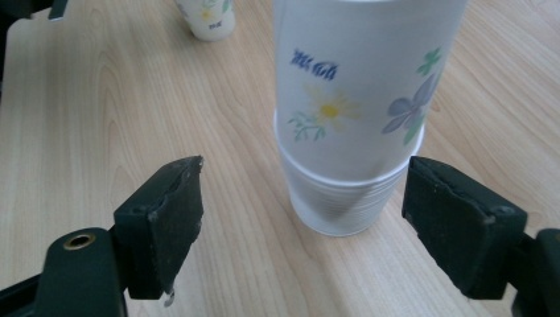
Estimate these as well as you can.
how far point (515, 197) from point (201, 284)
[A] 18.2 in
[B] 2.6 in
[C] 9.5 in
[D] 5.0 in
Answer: [C] 9.5 in
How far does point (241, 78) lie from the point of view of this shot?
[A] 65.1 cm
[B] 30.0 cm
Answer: [B] 30.0 cm
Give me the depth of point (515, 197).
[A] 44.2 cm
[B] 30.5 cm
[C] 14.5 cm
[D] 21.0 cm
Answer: [D] 21.0 cm
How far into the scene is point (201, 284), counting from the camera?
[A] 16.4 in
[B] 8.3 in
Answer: [B] 8.3 in
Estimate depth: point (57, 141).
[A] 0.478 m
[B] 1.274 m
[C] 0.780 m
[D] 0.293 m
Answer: [D] 0.293 m
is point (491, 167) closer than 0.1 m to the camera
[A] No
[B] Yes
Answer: [A] No
